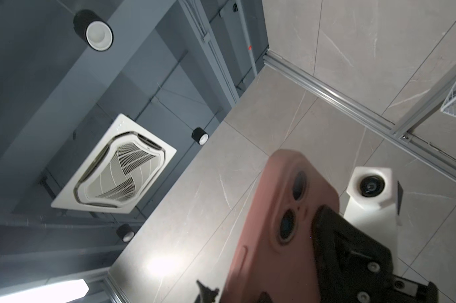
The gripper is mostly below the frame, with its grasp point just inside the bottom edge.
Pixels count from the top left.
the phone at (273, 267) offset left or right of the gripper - 17 mm to the right.
